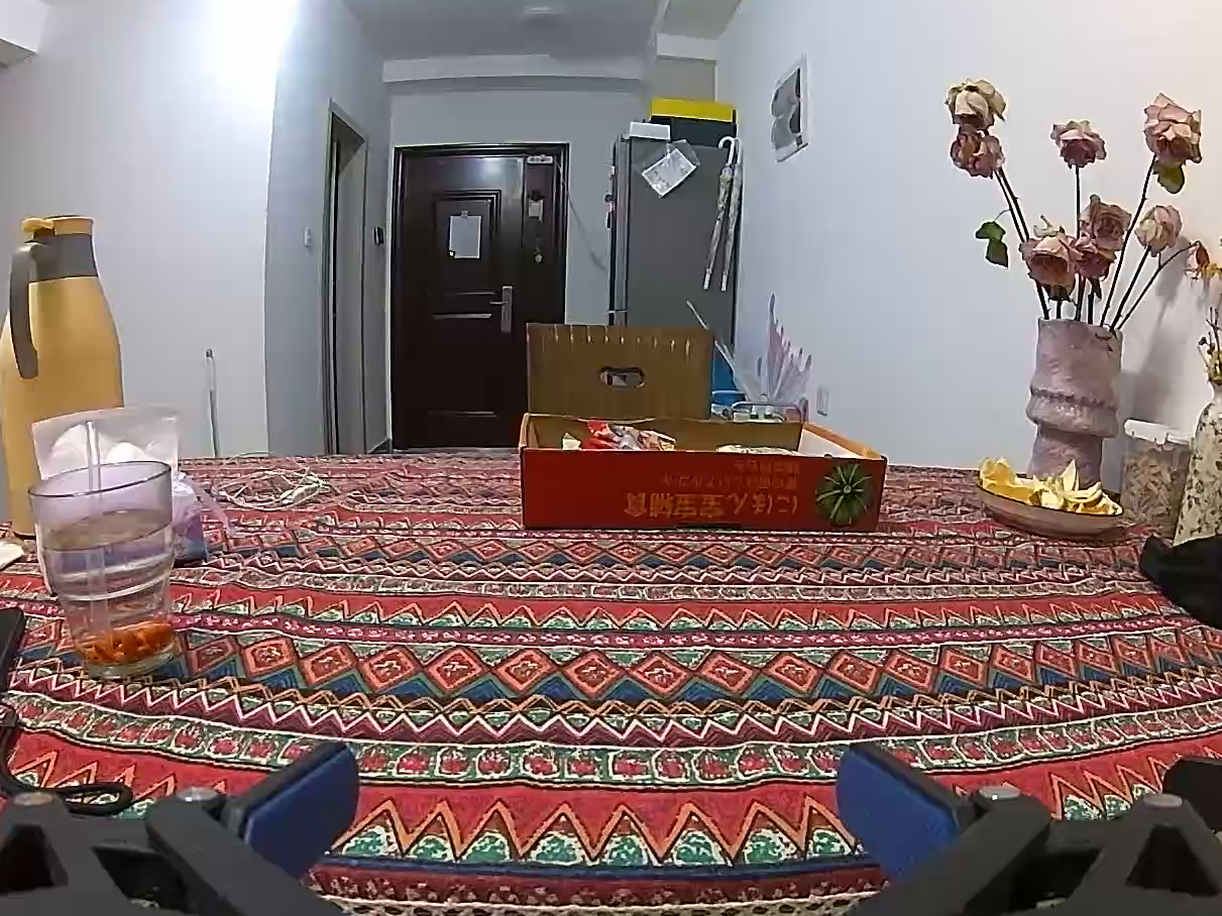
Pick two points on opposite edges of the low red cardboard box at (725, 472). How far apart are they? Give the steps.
Real size ≈ 31.8 cm
Endpoints: (520, 471), (885, 474)
Apparent size = √((885 - 520)² + (474 - 471)²) = 365 px
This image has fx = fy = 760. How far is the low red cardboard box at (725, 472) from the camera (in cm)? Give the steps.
Distance = focal length × real size / apparent size = 760 × 31.8 / 365 = 66.2 cm
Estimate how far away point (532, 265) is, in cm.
468.5
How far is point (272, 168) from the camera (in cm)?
251.5
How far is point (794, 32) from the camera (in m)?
2.101
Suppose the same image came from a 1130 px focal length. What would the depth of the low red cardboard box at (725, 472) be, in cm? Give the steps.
Distance = focal length × real size / apparent size = 1130 × 31.8 / 365 = 98.4 cm
